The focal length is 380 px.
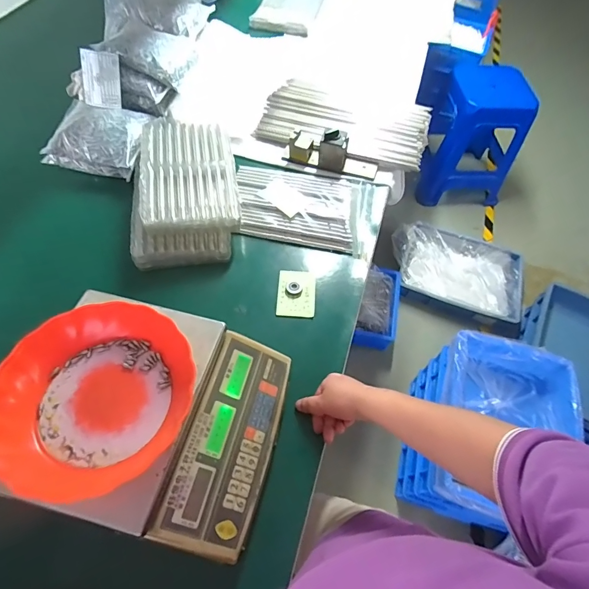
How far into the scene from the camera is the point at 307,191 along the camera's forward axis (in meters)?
0.78

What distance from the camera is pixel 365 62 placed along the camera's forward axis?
1.14 meters

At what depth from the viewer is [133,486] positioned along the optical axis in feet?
1.29

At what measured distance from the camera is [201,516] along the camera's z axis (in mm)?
428

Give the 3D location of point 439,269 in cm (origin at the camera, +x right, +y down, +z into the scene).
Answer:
(57.9, -9.8, 150.9)

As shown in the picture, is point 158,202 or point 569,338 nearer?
point 158,202

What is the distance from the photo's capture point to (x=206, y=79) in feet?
2.88

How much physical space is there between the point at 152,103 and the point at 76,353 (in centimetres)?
63.8

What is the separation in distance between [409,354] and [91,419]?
1.27 m

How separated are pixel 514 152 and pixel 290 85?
1209mm

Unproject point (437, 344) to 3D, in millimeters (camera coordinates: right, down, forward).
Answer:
(554, 196, 1468)

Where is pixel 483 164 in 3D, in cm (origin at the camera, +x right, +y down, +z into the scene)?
(103.4, -71.1, 207.2)

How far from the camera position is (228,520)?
1.443ft

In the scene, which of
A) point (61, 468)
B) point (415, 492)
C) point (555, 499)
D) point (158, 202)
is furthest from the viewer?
point (415, 492)

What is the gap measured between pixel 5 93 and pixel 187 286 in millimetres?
709

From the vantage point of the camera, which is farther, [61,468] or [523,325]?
[523,325]

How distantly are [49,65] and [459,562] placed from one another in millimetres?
1181

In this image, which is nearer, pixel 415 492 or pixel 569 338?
pixel 415 492

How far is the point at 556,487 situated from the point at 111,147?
0.85m

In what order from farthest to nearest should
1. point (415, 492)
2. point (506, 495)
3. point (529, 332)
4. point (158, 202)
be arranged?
point (529, 332), point (415, 492), point (158, 202), point (506, 495)

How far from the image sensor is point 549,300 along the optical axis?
1422mm

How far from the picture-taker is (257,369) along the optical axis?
1.725 feet

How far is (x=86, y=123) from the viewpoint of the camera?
756 mm
